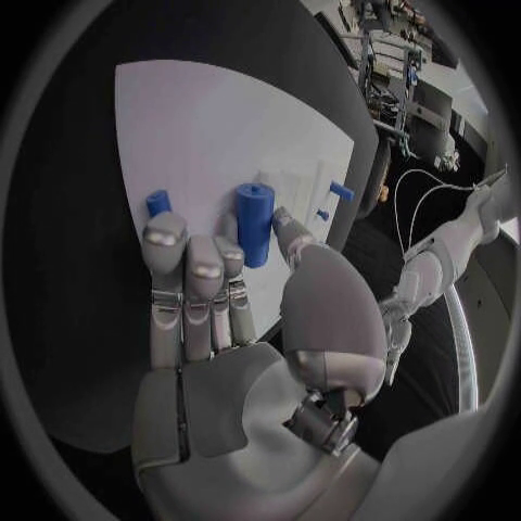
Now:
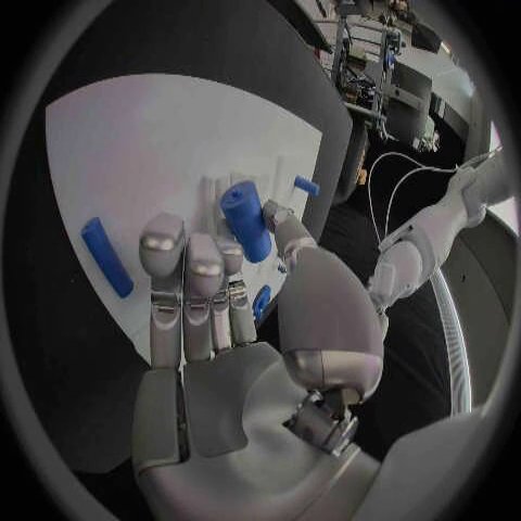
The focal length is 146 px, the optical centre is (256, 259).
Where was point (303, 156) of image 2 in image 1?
[338, 163]
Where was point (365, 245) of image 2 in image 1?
[383, 264]
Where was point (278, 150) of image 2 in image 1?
[320, 152]
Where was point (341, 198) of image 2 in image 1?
[364, 212]
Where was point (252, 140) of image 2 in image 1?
[302, 138]
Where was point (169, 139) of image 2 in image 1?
[242, 117]
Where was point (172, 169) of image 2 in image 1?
[240, 145]
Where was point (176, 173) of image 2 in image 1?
[243, 149]
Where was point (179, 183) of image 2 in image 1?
[244, 160]
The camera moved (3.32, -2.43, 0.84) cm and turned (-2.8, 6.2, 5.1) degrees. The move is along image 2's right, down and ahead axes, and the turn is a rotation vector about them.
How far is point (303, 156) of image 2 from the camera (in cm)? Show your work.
Match in image 1: (338, 163)
Lens distortion: too large to triangulate
Estimated depth ≈ 22.6 cm
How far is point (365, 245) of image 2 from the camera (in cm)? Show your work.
Match in image 1: (383, 264)
Lens distortion: too large to triangulate
Estimated depth ≈ 155.9 cm
